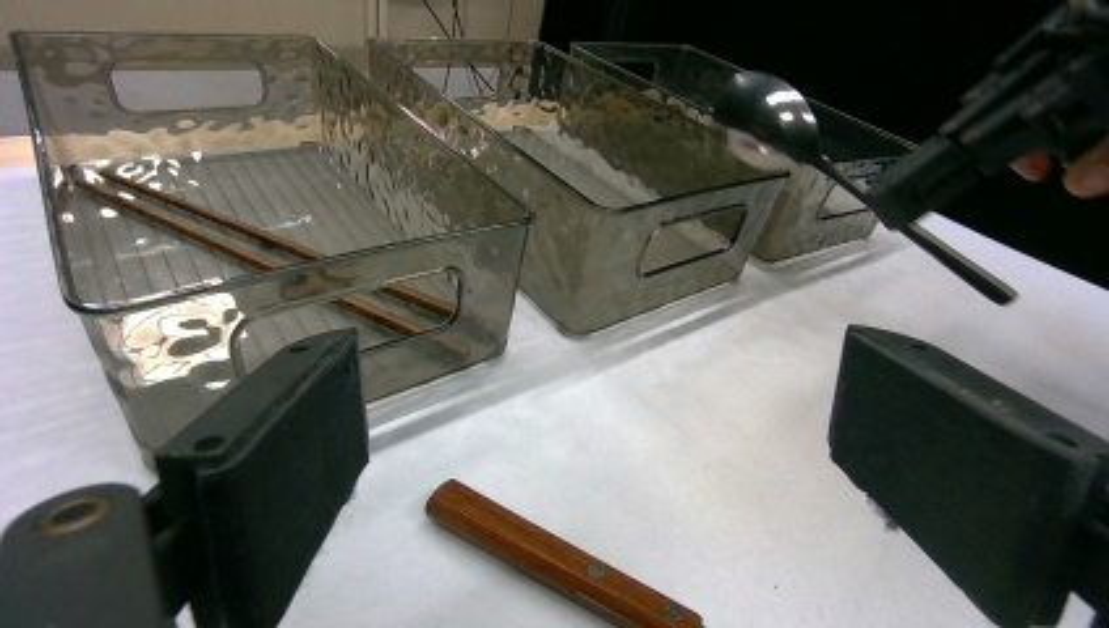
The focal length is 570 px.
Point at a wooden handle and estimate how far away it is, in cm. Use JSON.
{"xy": [464, 511], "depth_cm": 19.5}
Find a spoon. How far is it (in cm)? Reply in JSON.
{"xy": [783, 111], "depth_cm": 29.9}
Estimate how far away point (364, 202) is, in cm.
36.6
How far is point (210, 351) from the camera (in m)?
0.176
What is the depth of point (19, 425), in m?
0.202
